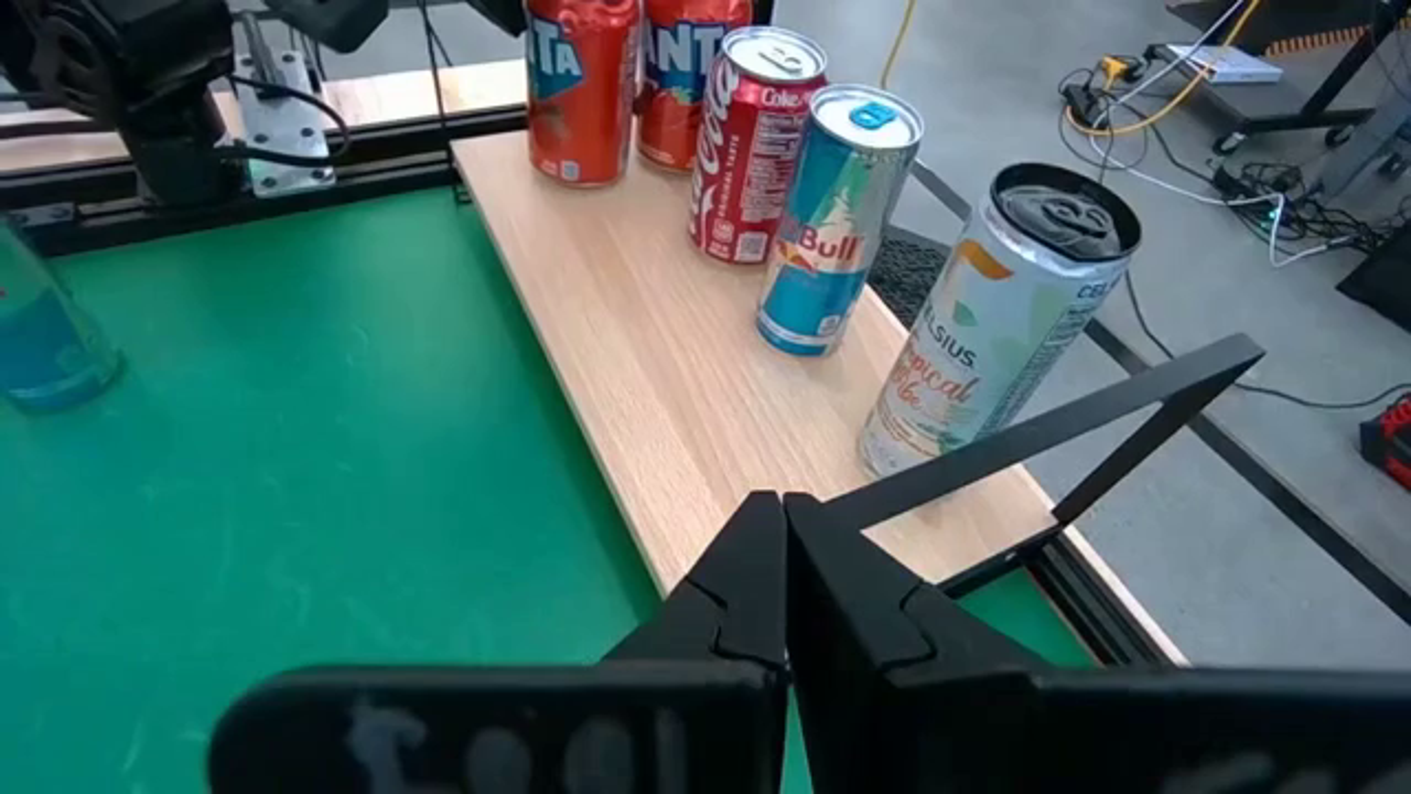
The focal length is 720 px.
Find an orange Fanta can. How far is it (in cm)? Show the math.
Location: (580, 40)
Endpoints: (530, 92), (633, 92)
Apparent size = 633 - 530 = 103 px
Real size ~ 6.1 cm
Depth = focal length * real size / apparent size = 720 * 6.1 / 103 = 42.6 cm
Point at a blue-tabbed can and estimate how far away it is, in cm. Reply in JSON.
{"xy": [865, 124], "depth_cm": 31.8}
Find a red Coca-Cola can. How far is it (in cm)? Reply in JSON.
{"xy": [766, 73], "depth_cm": 35.8}
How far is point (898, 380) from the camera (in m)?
0.321
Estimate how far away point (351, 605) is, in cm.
33.6
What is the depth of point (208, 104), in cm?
44.0
